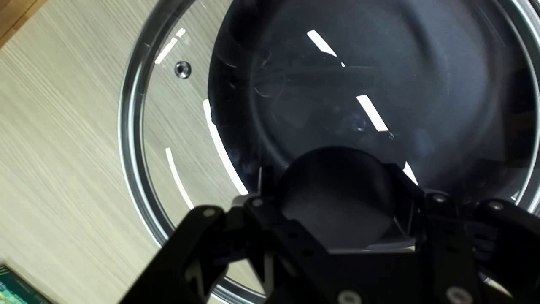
camera-nearest of pixel (x=71, y=199) and the black knob @ (x=337, y=196) ... the black knob @ (x=337, y=196)
depth of pixel (x=386, y=255) ... 9.7 cm
pixel (x=316, y=174) behind pixel (x=260, y=212) (depth) ... 2.4 cm
distance camera to pixel (x=411, y=257) ... 9.6 cm
depth of pixel (x=118, y=290) ... 47.3 cm
camera-to-pixel (x=384, y=257) distance ... 9.7 cm
d(pixel (x=384, y=257), the black knob @ (x=337, y=196)) ... 4.7 cm
